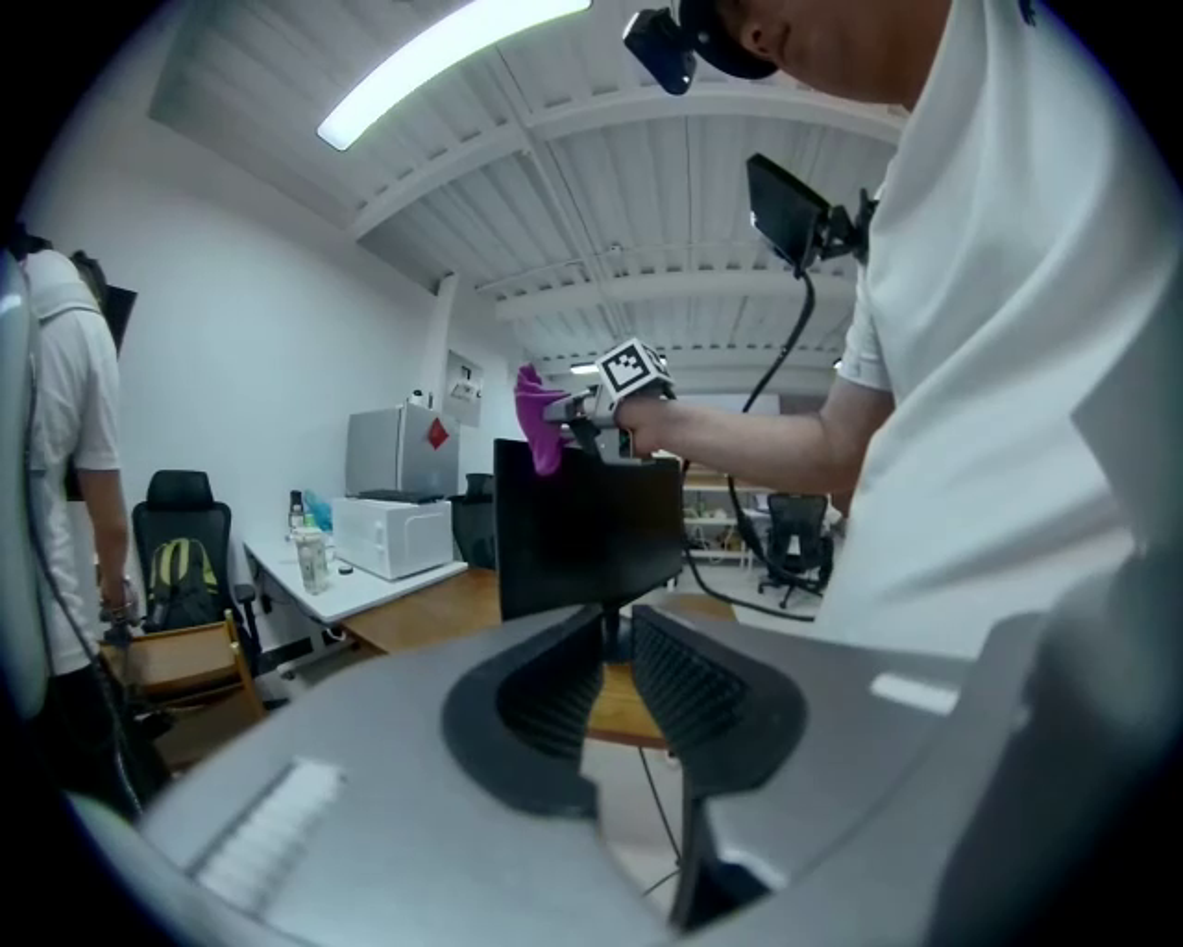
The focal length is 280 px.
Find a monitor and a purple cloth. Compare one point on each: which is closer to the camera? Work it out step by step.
Monitor: pixel (594, 533), depth ≈ 52.1 cm
Purple cloth: pixel (531, 400), depth ≈ 41.1 cm
Compare the depths: 41.1 < 52.1
Closer to the camera: purple cloth
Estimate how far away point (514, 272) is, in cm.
201.2
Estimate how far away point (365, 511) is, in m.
0.768
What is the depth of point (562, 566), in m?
0.464
